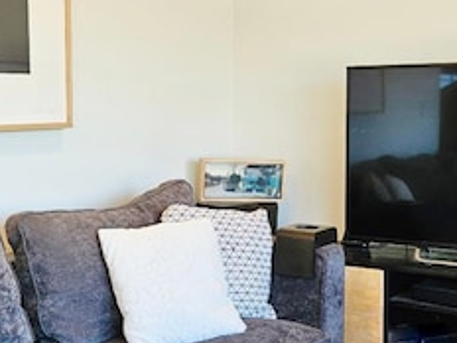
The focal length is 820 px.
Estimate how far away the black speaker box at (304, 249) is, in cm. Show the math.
Endpoints: (273, 242), (337, 242)
True span ~ 22.3 cm
Apparent span = 337 - 273 = 64 px
Distance from the camera = focal length * true span / apparent span = 820 * 22.3 / 64 = 285.7 cm
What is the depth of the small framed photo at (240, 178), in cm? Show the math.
Endpoints: (196, 179), (285, 179)
True span ~ 39.9 cm
Apparent span = 285 - 196 = 89 px
Distance from the camera = focal length * true span / apparent span = 820 * 39.9 / 89 = 367.6 cm
